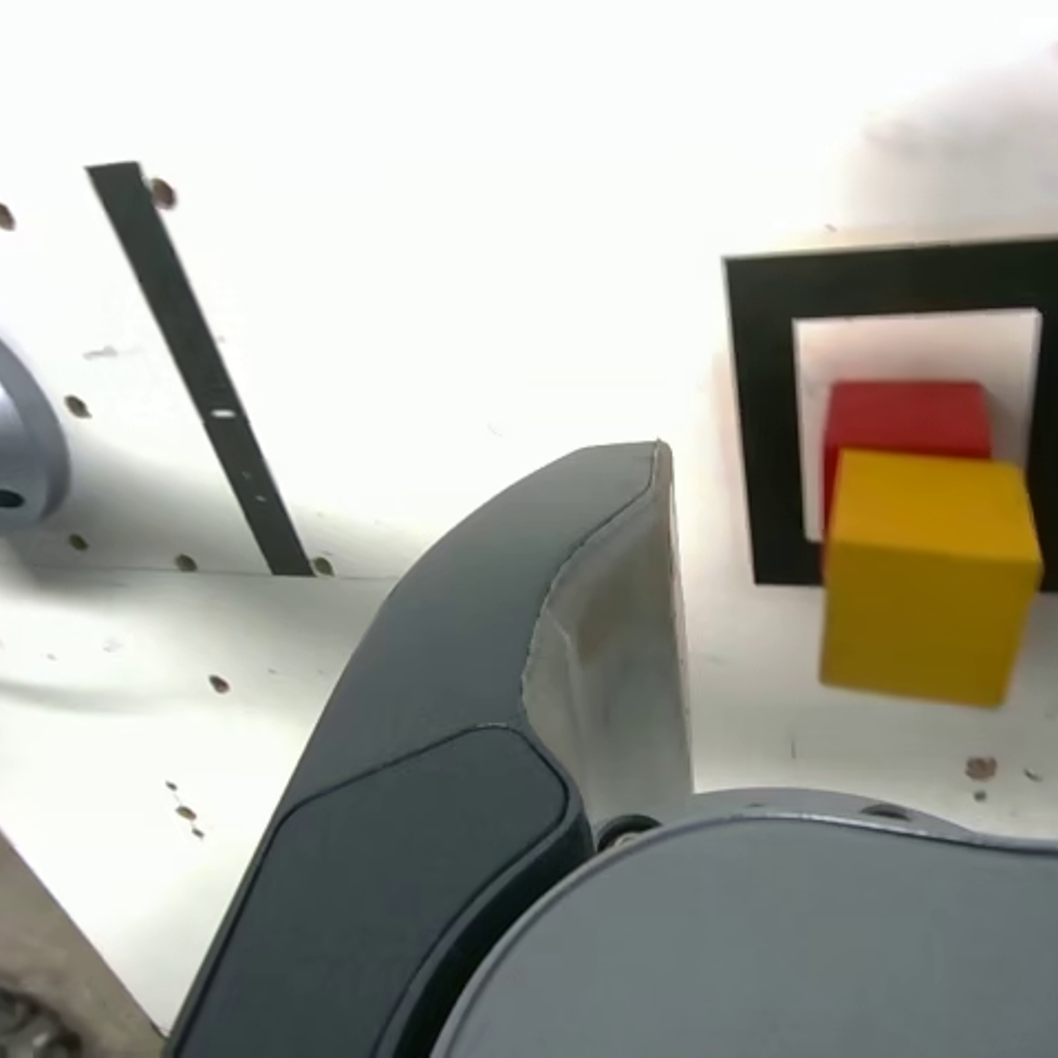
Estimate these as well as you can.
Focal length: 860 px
Suppose a depth-based mist overlay is applied to the picture. Which of the yellow cube at pixel [935, 549] or the black strip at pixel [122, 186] would be hidden more by the mist?
Answer:
the black strip
Zoomed in at the top of this image and scrolling down, which of the matte red cube at pixel [876, 417] or the black strip comes into view first?
Answer:
the black strip
Would pushing the yellow cube at pixel [935, 549] to the left, as seen from the camera, move it toward the black strip?
Answer:
yes
A robot must reject the incorrect claim about distance to the camera. Which does it reject: the yellow cube at pixel [935, 549] is nearer or the black strip is nearer?
Answer:
the black strip is nearer
If image x increased to the left instead, would the x of the black strip minus the x of the matte red cube at pixel [876, 417] be positive or negative?
Answer:
positive
Reading the photo as a north-up map, which of the yellow cube at pixel [935, 549] or the black strip would you reach first when walking in from its southern edge?
Answer:
the yellow cube
